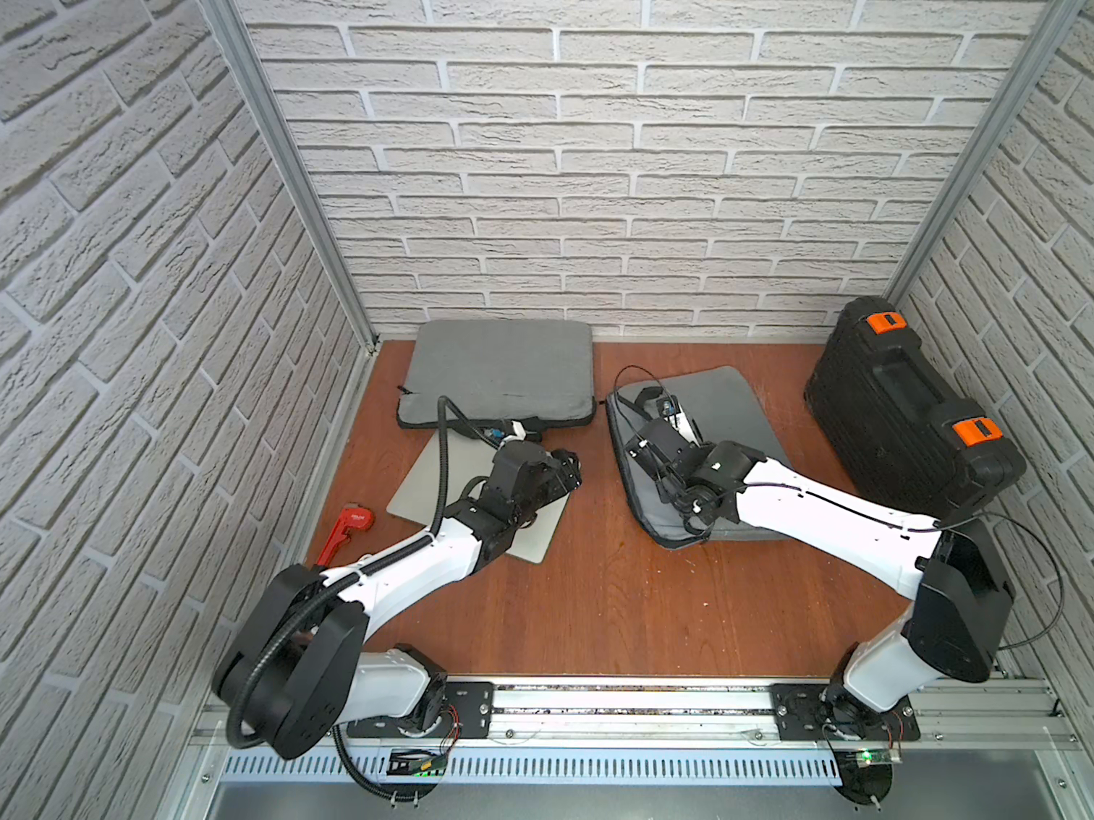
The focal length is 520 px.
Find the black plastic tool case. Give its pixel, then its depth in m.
(897, 431), 0.848 m
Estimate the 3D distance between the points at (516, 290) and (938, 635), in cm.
96.6
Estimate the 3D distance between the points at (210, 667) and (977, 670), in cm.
95.7
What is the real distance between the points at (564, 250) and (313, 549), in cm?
73.7
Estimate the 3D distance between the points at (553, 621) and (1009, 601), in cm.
59.7
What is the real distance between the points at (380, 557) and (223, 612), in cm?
48.6
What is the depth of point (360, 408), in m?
1.12
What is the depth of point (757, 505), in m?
0.54
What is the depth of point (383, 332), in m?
1.26
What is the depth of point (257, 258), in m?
0.86
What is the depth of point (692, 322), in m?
1.24
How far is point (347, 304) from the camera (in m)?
1.15
